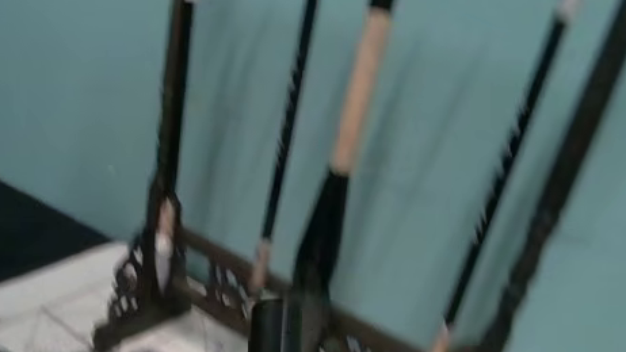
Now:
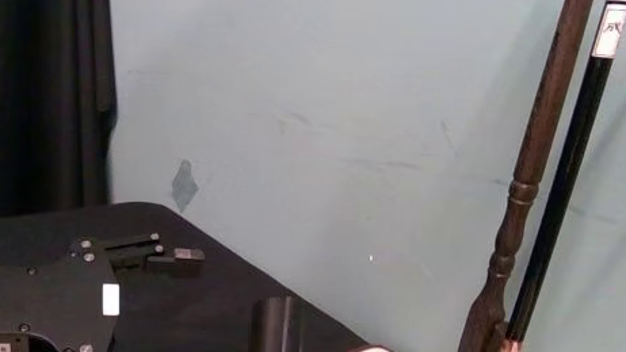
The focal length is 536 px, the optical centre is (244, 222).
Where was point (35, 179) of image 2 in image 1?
out of view
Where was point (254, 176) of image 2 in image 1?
[10, 106]
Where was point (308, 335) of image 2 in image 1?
[62, 238]
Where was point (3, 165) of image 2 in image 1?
out of view
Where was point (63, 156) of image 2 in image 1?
out of view
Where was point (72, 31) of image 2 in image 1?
out of view
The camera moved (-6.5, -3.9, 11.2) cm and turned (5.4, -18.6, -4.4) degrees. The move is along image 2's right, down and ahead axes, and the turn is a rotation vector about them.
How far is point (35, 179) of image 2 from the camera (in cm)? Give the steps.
Match in image 1: out of view, so can't triangulate
Estimated depth ≈ 90.9 cm
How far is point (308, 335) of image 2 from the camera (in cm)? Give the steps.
Match in image 1: (62, 238)
Lens distortion: small
With the camera's turn undone = (62, 238) rotated by (-5.4, 18.6, 4.4) degrees = (239, 280)
Parallax in x = 239 − 308 = -69 px
Pixels from centre = 239 − 244 = -5 px
Depth = (focal length × move right − pixels from centre × move ahead) ÷ parallax = (536 × (-6.5) − (-5) × 11.2) ÷ (-69) = (-3484 − (-56)) ÷ (-69) = -3428 ÷ (-69) = 49.7 cm
